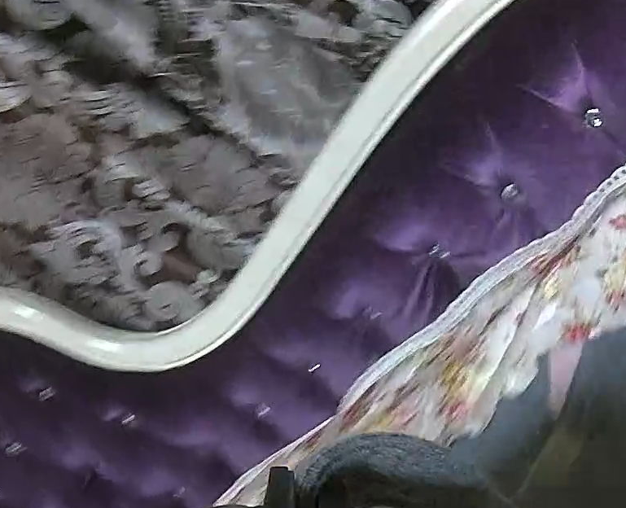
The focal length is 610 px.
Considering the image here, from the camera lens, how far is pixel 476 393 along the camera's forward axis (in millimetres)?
398

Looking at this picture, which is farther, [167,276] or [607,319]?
[167,276]

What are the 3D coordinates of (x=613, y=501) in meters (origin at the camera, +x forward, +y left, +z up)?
(0.229, -0.134, -0.105)

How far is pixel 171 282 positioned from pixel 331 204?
224mm

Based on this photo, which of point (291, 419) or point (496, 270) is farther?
point (291, 419)

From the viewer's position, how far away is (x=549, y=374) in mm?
337

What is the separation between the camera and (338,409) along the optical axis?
599 millimetres

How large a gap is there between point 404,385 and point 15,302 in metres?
0.520

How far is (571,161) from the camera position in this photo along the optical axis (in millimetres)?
442

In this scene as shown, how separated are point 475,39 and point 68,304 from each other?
576 mm

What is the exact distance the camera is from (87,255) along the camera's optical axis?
651mm

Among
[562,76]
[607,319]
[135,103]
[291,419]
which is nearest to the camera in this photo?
[607,319]

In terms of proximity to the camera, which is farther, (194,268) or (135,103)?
(194,268)

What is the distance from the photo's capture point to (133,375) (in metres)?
0.707

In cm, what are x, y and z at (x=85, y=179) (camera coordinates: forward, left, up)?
(64.1, 25.1, 8.8)

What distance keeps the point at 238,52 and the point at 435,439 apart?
35.2cm

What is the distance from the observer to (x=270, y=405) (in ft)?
2.122

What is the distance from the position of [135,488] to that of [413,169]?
0.533 m

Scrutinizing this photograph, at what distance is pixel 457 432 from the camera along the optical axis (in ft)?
1.255

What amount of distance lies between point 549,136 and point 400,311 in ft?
0.674

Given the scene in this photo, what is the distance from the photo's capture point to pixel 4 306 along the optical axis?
2.381ft

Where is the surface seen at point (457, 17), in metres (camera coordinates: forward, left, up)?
(0.451, -0.114, 0.191)

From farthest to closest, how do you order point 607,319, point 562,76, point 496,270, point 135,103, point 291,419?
point 291,419 → point 135,103 → point 496,270 → point 562,76 → point 607,319
